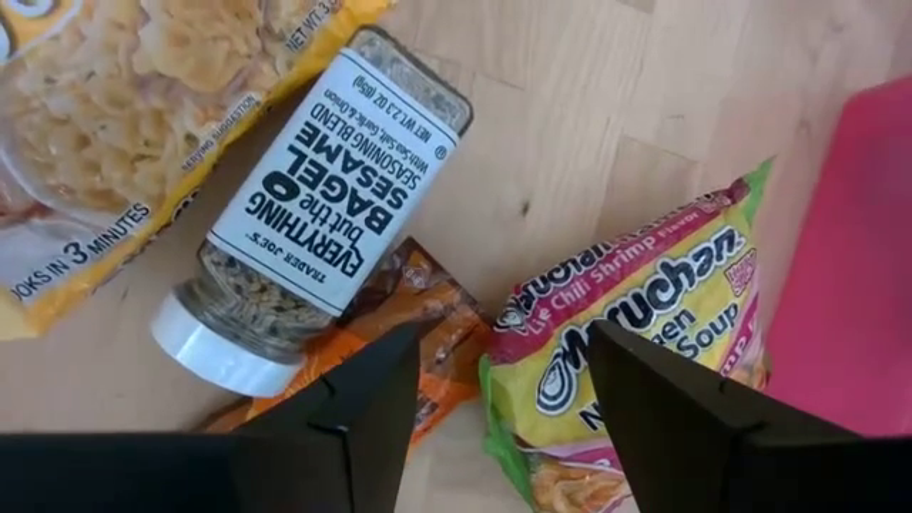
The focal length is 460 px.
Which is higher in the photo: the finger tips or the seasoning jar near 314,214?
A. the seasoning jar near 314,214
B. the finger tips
A
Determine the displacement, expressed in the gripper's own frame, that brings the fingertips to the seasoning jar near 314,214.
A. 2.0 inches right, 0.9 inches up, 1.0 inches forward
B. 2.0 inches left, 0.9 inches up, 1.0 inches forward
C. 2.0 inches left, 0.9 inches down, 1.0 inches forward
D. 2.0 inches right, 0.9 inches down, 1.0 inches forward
B
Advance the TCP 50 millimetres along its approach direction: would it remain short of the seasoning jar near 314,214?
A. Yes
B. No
B
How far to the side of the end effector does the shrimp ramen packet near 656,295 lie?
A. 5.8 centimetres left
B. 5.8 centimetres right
B
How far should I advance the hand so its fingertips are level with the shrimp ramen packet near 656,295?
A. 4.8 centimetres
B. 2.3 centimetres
A
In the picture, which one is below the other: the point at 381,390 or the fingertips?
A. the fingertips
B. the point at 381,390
B
